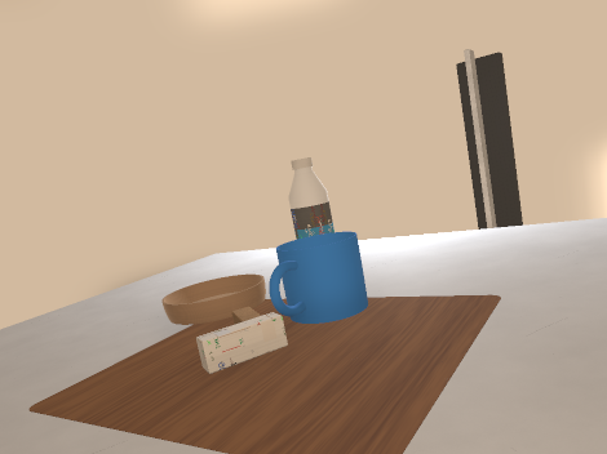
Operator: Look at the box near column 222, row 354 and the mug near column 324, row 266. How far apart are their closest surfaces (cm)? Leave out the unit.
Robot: 0.8
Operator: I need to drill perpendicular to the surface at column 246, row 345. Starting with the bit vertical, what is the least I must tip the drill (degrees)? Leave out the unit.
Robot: 90
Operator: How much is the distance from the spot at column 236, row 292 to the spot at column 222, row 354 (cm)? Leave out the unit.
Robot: 27.5
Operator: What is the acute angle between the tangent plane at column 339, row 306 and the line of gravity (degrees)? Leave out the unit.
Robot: 1
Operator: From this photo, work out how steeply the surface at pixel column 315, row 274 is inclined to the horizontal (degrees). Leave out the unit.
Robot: 90
